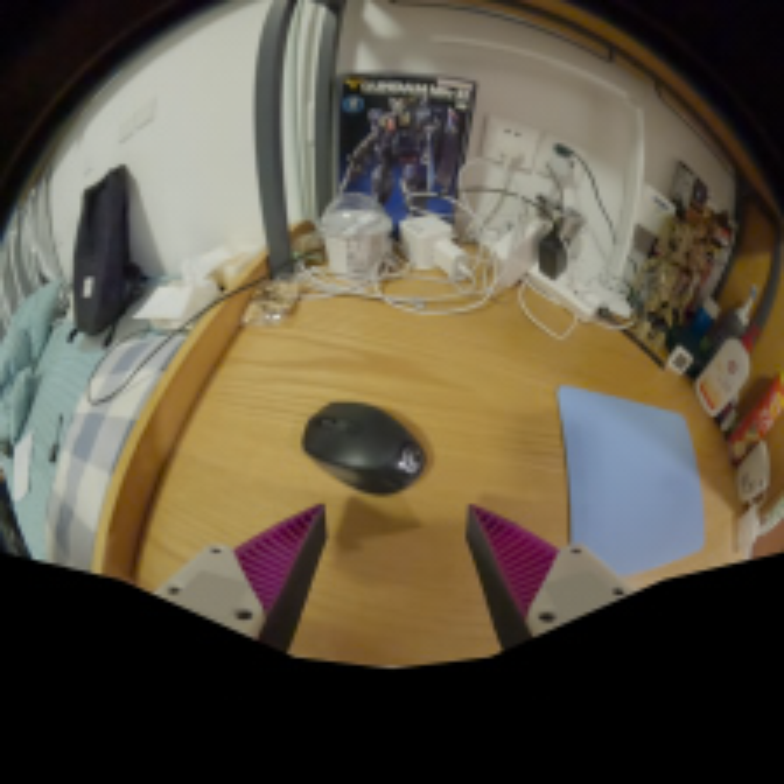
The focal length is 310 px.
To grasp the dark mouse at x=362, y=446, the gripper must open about 2.3 inches.
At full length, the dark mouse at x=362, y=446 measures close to 3.5 inches.
